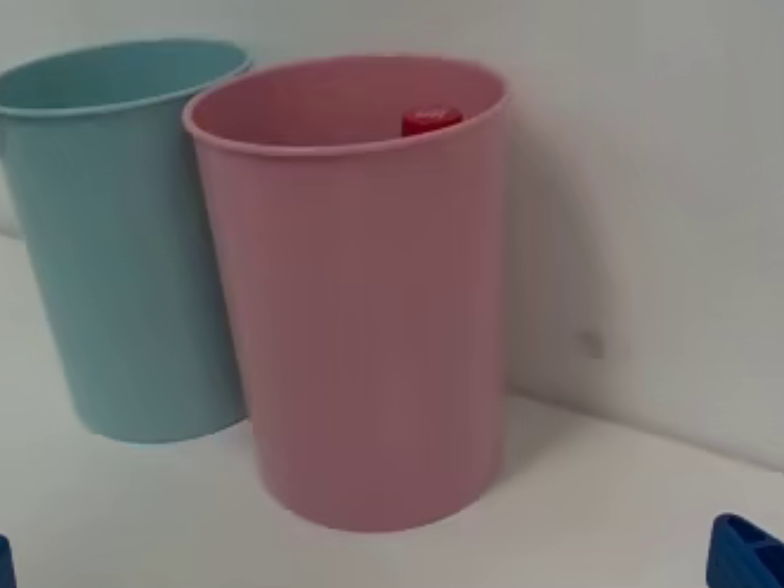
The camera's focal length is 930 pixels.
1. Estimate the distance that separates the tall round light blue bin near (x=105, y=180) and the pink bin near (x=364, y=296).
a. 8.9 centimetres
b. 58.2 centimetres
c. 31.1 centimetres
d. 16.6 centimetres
d
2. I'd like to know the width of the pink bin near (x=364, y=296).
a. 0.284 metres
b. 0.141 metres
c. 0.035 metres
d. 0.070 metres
b
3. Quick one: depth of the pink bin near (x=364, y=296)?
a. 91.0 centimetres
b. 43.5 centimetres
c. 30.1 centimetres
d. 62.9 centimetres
b
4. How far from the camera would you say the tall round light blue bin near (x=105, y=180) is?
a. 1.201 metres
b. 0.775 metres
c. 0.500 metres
c
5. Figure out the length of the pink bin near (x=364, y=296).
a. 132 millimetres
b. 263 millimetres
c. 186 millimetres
b
